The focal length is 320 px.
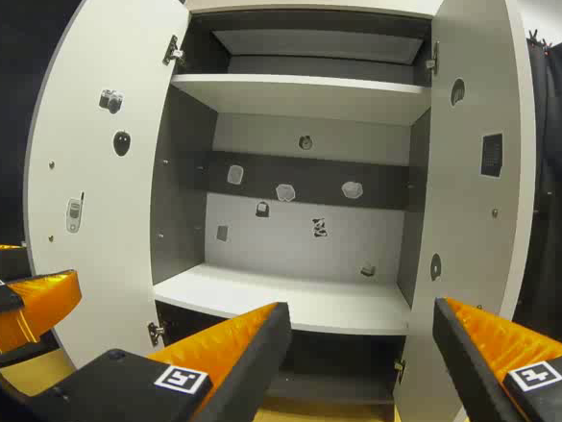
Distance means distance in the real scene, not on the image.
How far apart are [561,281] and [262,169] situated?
1056 millimetres

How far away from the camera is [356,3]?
0.410 m

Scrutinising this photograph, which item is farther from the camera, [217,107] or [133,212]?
[217,107]

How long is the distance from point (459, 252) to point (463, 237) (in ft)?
0.062

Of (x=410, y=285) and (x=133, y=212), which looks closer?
(x=133, y=212)

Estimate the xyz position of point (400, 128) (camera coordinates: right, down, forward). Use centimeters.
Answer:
(29.0, -22.9, 69.5)

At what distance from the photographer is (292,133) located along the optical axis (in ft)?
2.464

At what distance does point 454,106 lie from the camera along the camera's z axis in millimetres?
314

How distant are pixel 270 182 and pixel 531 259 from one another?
1012 mm

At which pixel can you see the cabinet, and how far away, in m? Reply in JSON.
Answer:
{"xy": [298, 304], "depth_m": 0.575}

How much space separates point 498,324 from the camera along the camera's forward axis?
0.327ft

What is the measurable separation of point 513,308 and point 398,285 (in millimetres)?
518

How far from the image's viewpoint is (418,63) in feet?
1.769

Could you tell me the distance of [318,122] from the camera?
0.737 m

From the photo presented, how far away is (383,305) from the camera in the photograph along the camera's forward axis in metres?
0.571

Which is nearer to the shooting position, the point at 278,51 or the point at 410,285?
the point at 410,285

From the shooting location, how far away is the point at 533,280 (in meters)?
0.852

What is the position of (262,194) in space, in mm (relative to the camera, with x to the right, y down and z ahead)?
(-46, -45, 776)
